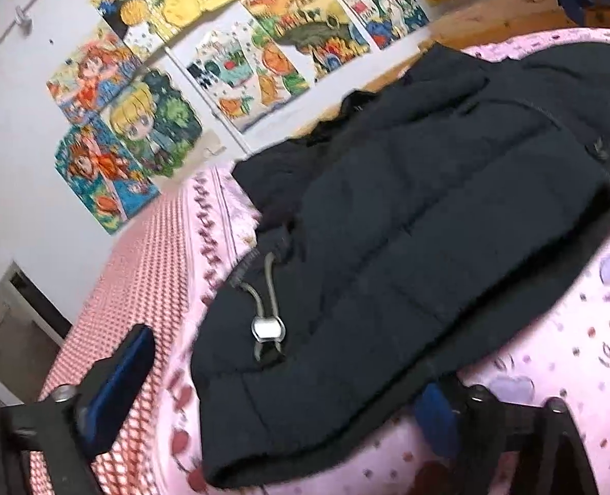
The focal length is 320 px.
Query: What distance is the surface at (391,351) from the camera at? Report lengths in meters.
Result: 0.094
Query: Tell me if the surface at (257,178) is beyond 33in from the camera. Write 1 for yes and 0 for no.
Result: 0
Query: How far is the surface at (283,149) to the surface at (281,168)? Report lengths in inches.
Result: 3.6
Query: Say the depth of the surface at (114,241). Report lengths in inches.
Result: 38.4
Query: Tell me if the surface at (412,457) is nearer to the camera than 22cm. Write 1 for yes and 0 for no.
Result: 1
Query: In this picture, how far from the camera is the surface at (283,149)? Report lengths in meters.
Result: 0.584
